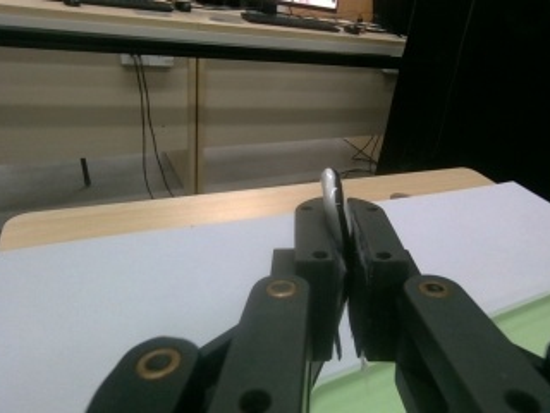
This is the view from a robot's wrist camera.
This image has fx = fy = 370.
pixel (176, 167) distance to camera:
176 cm
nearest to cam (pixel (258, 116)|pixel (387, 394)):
pixel (387, 394)
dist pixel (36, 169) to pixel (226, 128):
86 cm
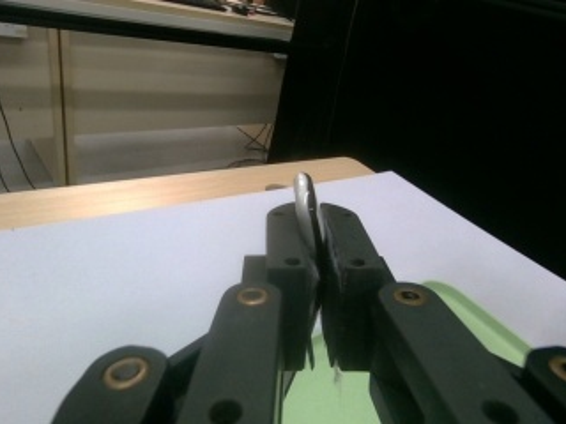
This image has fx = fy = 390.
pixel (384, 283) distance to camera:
8 cm
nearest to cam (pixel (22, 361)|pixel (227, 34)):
pixel (22, 361)
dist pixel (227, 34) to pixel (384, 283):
123 cm
